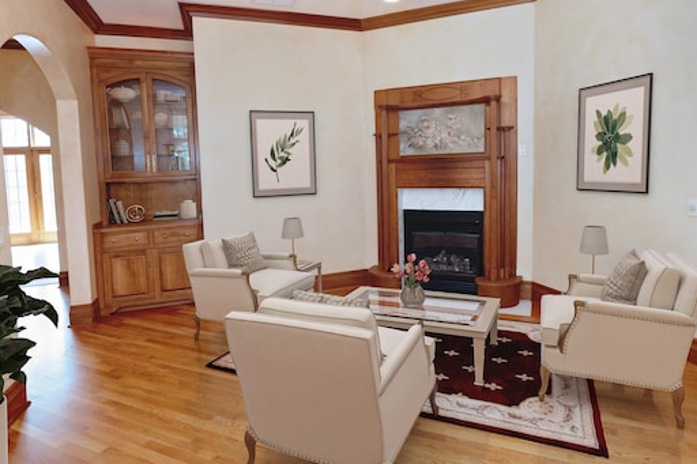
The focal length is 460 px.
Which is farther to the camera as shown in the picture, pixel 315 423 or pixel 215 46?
pixel 215 46

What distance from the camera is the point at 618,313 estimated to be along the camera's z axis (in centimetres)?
258

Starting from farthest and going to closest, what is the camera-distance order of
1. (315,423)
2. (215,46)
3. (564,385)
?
(215,46) → (564,385) → (315,423)

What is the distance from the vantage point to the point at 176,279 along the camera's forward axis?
5.31 metres

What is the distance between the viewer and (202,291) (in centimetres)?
415

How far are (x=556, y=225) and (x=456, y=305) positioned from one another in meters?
1.71

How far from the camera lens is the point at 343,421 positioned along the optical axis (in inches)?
80.9

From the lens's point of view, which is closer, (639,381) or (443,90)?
(639,381)

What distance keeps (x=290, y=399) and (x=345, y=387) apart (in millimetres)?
321

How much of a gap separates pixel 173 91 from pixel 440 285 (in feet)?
12.6

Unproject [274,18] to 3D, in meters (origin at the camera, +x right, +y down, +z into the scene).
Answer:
(-0.82, -2.39, 5.14)

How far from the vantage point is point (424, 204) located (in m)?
5.47

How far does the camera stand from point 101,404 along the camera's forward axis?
322 centimetres

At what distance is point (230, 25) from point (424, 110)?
7.61 ft

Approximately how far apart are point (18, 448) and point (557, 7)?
5.37 metres

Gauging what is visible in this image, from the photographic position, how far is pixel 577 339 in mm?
2718

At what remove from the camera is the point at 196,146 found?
5.56 m

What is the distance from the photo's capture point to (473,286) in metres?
5.24

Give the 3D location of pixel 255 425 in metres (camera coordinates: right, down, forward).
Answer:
(-0.45, 0.94, 2.35)

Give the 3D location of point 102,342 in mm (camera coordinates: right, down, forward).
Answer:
(-2192, 981, 4355)

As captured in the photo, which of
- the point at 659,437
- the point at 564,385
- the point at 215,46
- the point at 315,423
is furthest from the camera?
the point at 215,46

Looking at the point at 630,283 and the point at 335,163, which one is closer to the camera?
the point at 630,283

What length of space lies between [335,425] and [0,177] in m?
2.71
